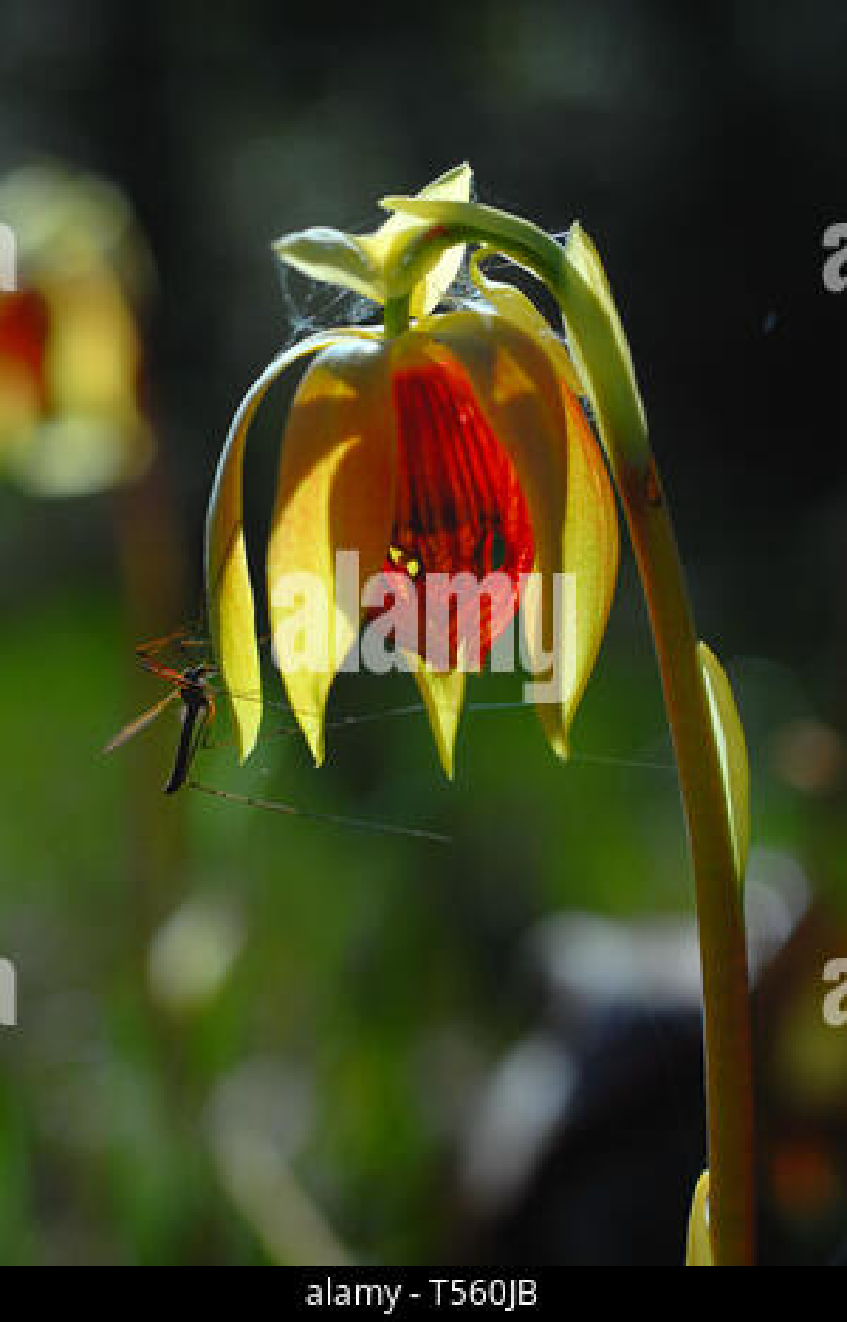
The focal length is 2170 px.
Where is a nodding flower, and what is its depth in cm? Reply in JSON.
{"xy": [422, 495], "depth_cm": 18.7}
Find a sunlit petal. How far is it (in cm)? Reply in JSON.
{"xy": [554, 507], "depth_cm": 17.4}
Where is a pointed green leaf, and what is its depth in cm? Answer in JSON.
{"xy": [729, 755], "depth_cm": 18.2}
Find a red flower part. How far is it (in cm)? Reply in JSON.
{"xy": [453, 521], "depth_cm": 18.8}
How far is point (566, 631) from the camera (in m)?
0.182
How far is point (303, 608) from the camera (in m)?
0.182
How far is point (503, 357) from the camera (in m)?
0.176
